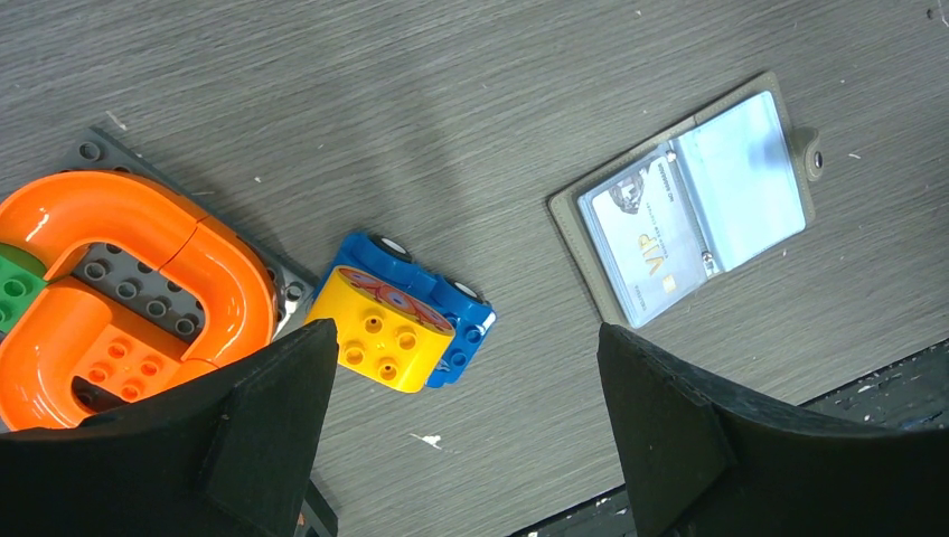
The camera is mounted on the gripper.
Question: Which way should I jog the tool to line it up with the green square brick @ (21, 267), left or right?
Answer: Should be left.

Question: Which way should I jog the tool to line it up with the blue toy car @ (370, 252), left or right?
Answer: Should be left.

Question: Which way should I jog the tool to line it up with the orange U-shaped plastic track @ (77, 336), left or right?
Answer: Should be left.

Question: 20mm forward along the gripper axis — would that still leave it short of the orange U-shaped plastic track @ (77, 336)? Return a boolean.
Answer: true

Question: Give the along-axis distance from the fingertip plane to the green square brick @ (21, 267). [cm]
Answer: That'd be 5.6cm.

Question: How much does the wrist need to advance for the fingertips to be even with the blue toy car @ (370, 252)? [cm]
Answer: About 8.4cm along the axis.

